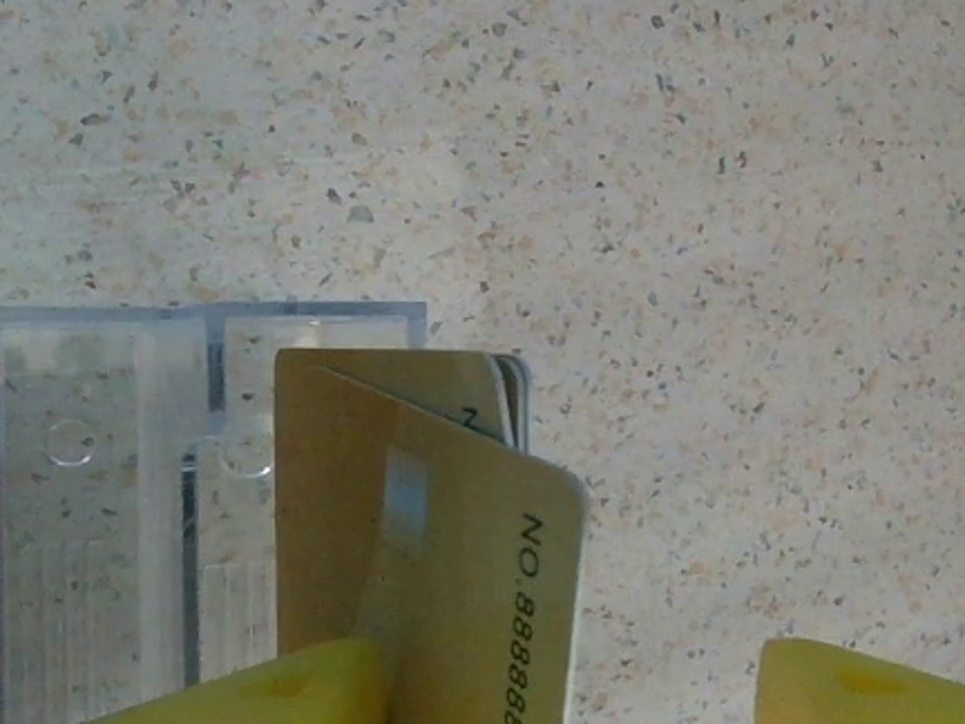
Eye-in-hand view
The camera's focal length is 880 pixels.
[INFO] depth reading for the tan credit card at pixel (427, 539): 8.8 centimeters
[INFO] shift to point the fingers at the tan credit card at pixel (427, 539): left by 1.4 centimeters; up by 1.7 centimeters
